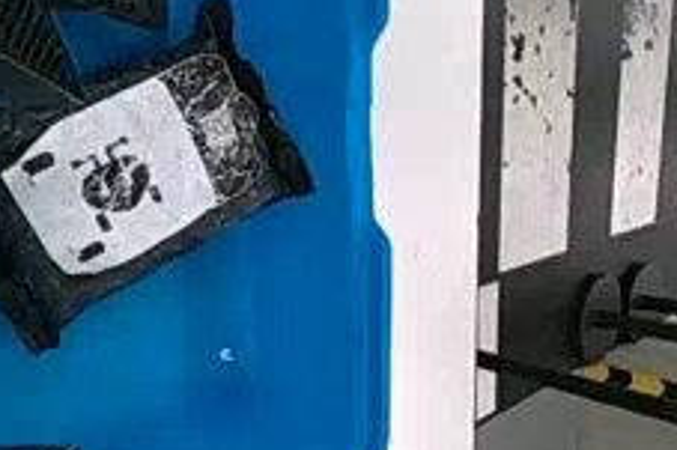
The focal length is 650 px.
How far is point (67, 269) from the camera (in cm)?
22.8
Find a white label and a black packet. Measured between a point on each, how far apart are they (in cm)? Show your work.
White label: pixel (111, 186), depth ≈ 23.3 cm
Black packet: pixel (70, 195), depth ≈ 22.5 cm
Offset across the image ≈ 1.3 cm
Depth offset = 23.3 − 22.5 = 0.8 cm
Straight-line distance = √(offset across the image² + depth offset²) = √(1.3² + 0.8²) = 1.5 cm
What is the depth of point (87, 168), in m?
0.227
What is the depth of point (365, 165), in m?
0.274
